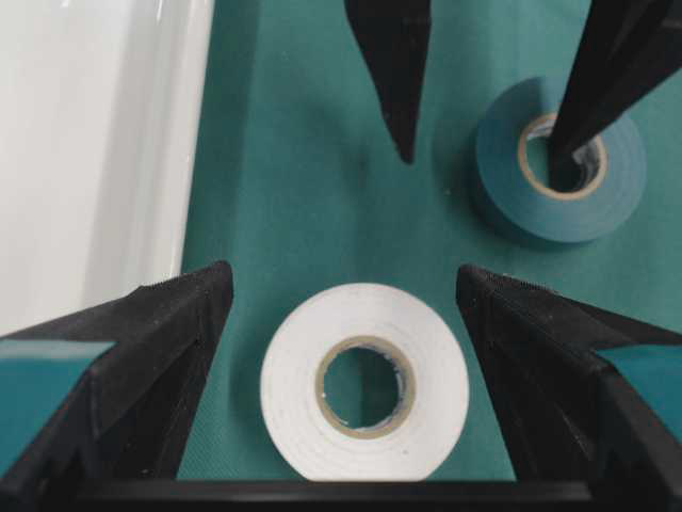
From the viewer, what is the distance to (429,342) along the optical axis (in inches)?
9.65

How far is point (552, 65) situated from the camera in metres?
0.299

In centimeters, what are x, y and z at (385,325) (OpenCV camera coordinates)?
(2.0, 2.7, 24.5)

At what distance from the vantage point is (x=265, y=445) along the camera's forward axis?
0.251 m

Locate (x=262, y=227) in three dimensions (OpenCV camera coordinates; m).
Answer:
(-0.027, -0.010, 0.270)

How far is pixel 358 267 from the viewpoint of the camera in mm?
270

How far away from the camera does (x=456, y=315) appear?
27.0cm

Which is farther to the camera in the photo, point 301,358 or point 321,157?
point 321,157

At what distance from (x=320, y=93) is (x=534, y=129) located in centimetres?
8.9

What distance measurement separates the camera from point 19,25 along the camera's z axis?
27.7cm

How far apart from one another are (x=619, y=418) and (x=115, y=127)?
0.766 feet

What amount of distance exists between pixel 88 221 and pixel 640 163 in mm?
218

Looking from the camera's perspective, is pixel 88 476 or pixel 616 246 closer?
pixel 88 476

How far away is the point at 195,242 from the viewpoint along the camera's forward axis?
0.266m

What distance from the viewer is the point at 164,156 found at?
0.232m

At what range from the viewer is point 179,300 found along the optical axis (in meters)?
0.131

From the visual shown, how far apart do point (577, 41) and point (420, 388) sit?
0.573 ft

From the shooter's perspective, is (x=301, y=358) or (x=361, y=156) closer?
(x=301, y=358)

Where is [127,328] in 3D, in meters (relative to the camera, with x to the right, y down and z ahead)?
(-0.034, 0.013, 0.113)

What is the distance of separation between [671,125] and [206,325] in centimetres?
24.4

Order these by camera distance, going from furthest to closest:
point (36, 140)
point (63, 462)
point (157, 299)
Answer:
point (36, 140)
point (157, 299)
point (63, 462)

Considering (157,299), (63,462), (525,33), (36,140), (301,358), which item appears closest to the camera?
(63,462)

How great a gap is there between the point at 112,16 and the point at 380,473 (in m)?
0.211
